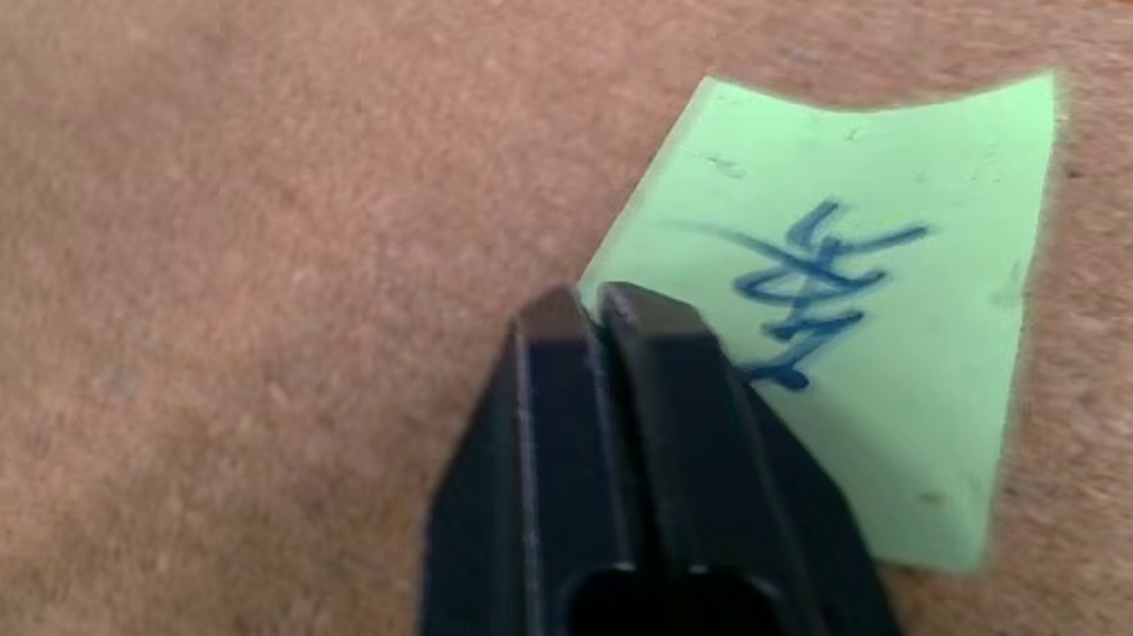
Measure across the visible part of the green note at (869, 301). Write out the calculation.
Actual size ≈ 5.0 cm
Endpoints: (595, 254), (1023, 328)
Size in pixels = √((1023 − 595)² + (328 − 254)²) = 434 px
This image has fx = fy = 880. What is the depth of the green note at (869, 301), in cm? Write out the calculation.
Depth = focal length × actual size ÷ size in pixels = 880 × 5.0 ÷ 434 = 10.1 cm
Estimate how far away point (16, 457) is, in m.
0.101
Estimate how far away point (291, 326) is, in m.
0.108
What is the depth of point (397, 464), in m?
0.095
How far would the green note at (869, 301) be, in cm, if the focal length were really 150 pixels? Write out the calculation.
Depth = focal length × actual size ÷ size in pixels = 150 × 5.0 ÷ 434 = 1.7 cm
